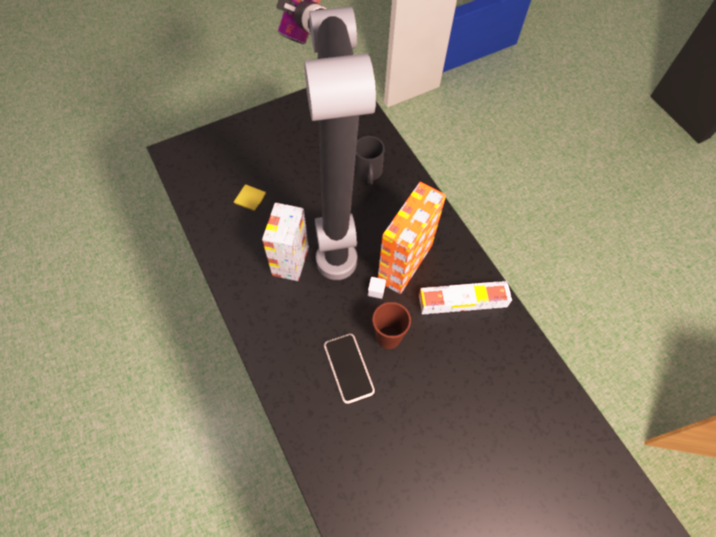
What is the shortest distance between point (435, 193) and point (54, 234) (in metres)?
1.944

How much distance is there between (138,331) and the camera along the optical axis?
2180mm

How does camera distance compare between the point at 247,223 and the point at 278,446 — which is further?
the point at 278,446

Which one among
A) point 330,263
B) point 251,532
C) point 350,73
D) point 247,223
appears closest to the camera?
point 350,73

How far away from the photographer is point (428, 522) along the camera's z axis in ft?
3.393

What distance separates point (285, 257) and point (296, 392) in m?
0.286

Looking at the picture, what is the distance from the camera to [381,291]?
1218 mm

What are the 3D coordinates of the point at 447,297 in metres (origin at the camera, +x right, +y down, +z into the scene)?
(0.197, 0.064, 1.206)

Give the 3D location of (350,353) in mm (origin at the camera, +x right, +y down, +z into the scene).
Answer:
(-16, 184, 1175)

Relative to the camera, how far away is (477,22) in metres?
2.670

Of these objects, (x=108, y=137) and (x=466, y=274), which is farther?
(x=108, y=137)

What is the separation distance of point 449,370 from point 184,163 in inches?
33.30

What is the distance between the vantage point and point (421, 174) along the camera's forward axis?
1.406 meters

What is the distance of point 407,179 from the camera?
1.399m

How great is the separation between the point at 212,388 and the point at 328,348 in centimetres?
106.5

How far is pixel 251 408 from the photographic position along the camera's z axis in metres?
2.048

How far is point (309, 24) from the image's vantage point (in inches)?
41.42
